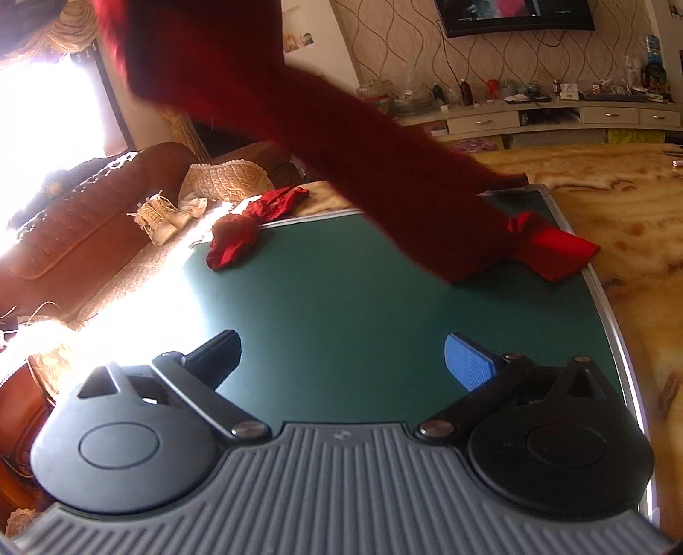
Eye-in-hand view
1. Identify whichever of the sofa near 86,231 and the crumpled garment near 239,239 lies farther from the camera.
Of the sofa near 86,231 and the crumpled garment near 239,239, the one sitting further away is the sofa.
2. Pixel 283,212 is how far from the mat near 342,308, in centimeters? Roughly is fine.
The Euclidean distance from the mat near 342,308 to pixel 283,212 measures 46 centimeters.
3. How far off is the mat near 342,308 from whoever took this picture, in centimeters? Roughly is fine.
Along the camera's viewing axis, the mat near 342,308 is 41 centimeters out.
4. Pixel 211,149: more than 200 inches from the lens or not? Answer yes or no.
No
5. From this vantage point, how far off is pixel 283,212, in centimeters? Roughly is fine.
From the lens, pixel 283,212 is about 80 centimeters away.
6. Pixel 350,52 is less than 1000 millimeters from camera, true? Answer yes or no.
No
